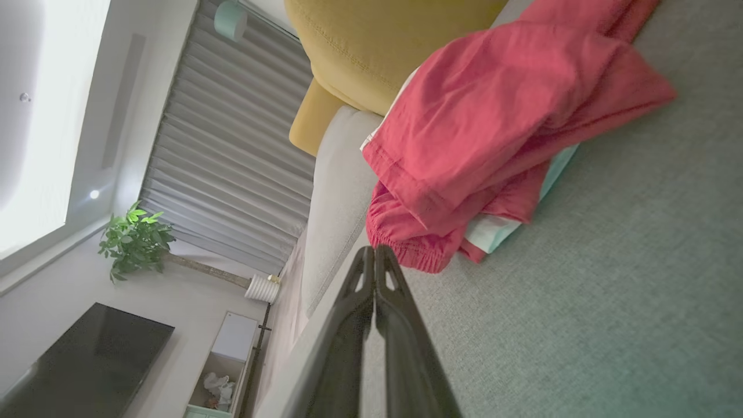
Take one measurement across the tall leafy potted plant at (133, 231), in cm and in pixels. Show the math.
Physical size ≈ 67.0 cm
Edges: (128, 210), (142, 269)
Size in the image = √((142 - 128)² + (269 - 210)²) = 61 px
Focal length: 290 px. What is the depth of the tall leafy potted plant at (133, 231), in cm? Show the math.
Depth = focal length · physical size / size in the image = 290 · 67.0 / 61 = 318.5 cm
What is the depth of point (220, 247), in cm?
405.8
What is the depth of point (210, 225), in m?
3.912
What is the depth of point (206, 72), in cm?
319.5
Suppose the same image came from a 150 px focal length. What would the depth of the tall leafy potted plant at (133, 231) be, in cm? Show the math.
Depth = focal length · physical size / size in the image = 150 · 67.0 / 61 = 164.8 cm
